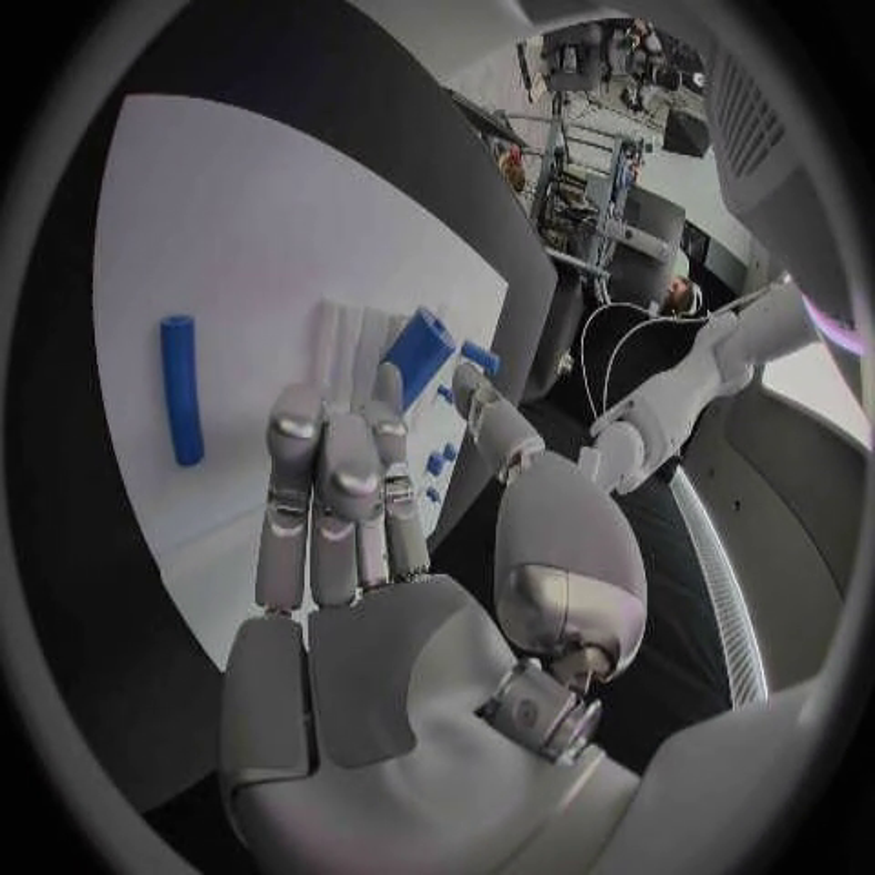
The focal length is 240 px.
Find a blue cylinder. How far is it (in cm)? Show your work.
Location: (423, 345)
Edges: (393, 342), (435, 375)
Span in pixels = sqrt((435 - 393)**2 + (375 - 342)**2) = 53 px
Physical span ~ 3.2 cm
Distance from the camera = focal length * physical span / span in pixels = 240 * 3.2 / 53 = 14.5 cm
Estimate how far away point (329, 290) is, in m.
0.118
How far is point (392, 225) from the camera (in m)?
0.131
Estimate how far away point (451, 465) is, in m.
0.393
